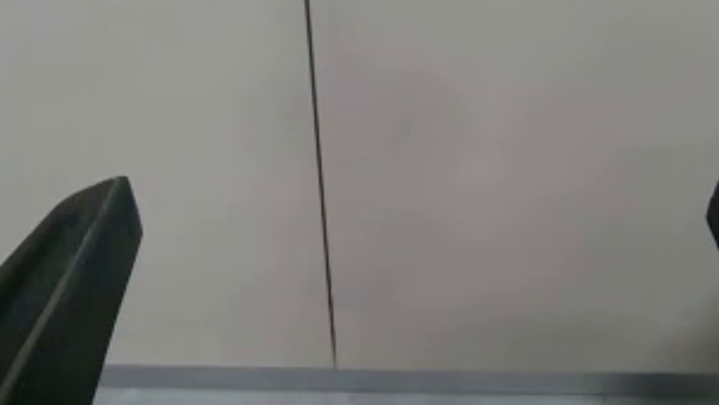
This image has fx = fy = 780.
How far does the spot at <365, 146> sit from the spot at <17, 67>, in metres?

They're about 0.248 m apart.

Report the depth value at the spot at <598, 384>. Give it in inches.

34.3 in or so.

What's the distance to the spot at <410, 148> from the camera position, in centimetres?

It's about 58.3 cm away.

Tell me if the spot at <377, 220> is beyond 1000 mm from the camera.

No

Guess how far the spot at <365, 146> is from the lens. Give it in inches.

Close to 22.9 in.

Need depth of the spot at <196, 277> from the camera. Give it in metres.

The camera is 0.686 m from the spot at <196, 277>.

